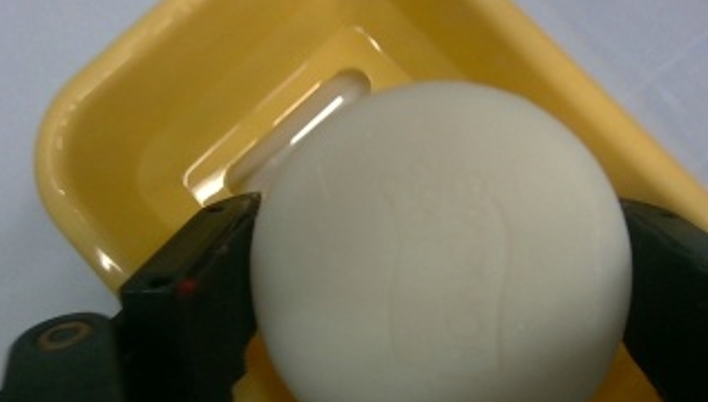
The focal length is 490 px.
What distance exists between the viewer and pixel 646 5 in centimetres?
12.4

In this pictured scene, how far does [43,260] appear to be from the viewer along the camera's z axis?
0.443 ft

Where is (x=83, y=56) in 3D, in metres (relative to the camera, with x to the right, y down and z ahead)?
(-0.075, -0.040, 0.141)

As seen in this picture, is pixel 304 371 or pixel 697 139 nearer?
pixel 304 371

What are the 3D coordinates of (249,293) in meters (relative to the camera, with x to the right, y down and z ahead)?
(-0.018, 0.016, 0.083)

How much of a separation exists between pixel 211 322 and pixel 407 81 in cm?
8.2

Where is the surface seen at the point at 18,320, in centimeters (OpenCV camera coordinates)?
(-8.9, 3.2, 13.4)

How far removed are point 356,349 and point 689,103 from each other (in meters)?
0.111

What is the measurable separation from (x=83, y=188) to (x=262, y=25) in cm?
5.1

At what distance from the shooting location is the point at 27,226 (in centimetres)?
13.7

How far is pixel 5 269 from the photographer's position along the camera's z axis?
13.6 cm

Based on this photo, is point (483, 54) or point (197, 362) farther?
point (483, 54)

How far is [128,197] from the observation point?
0.380 ft

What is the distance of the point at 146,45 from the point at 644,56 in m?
0.119

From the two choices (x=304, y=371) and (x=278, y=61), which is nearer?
(x=304, y=371)

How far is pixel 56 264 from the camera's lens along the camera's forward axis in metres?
0.134

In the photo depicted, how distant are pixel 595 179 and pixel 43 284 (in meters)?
0.137

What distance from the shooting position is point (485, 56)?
105 mm

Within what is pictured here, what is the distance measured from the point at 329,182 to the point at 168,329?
0.031 meters

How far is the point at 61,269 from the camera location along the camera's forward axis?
0.134 meters

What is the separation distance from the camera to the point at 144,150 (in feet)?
0.378
